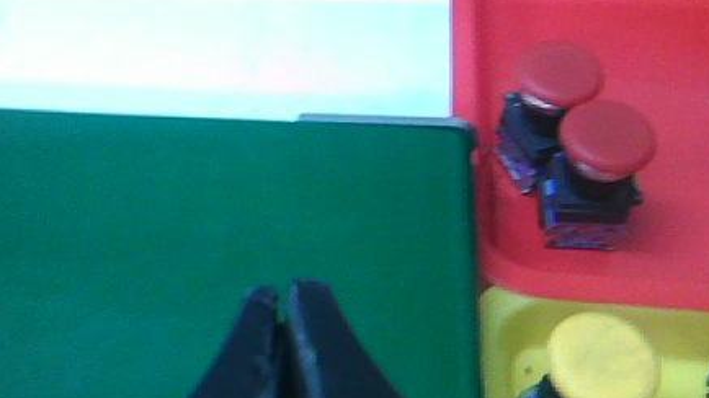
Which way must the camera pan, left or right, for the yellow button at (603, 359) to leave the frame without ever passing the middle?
Left
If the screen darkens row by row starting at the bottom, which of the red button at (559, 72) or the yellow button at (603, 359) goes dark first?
The yellow button
